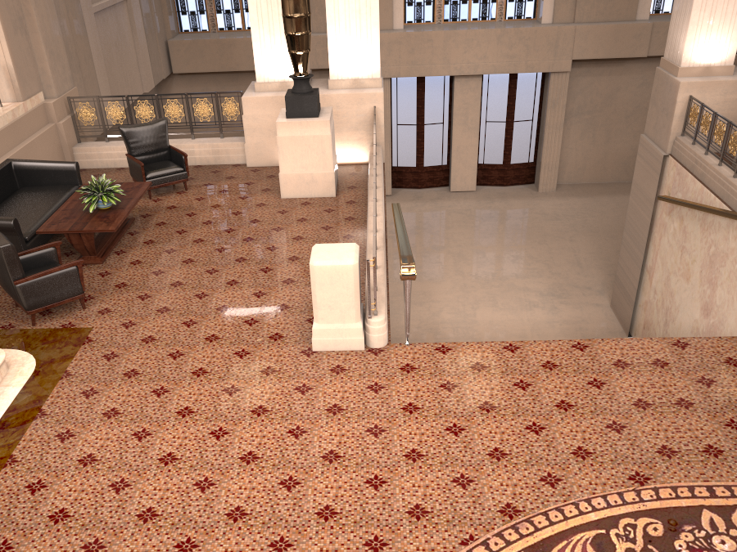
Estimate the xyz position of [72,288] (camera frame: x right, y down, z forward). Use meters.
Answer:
(-2.75, 0.12, 6.69)

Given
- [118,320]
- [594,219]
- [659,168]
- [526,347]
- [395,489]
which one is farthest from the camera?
[594,219]

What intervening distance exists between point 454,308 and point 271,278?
6.03m

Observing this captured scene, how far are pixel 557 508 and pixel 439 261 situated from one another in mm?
10368

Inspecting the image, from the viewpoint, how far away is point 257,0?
9940 mm

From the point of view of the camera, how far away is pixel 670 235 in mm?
10336

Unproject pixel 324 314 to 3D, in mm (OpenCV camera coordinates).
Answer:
(-361, 319, 5942)

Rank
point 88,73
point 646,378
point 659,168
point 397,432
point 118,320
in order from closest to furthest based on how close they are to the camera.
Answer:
point 397,432, point 646,378, point 118,320, point 659,168, point 88,73

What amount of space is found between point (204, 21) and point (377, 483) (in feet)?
48.8

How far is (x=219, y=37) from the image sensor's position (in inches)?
652

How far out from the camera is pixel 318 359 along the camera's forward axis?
5961 mm

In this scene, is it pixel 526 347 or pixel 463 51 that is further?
pixel 463 51

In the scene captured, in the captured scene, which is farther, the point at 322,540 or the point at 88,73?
the point at 88,73

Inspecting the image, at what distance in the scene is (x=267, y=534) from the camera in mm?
4209

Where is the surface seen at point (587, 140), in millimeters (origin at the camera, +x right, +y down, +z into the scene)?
(5229, -3204, 17884)

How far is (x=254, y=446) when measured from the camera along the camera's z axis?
4.96m

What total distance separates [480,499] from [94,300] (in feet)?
14.5

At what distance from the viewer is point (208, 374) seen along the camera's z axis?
580cm

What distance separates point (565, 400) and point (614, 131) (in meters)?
13.9

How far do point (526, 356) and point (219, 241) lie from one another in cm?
391

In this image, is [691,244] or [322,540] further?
[691,244]

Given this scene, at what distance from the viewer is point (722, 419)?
16.7 ft

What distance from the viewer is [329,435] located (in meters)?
5.05
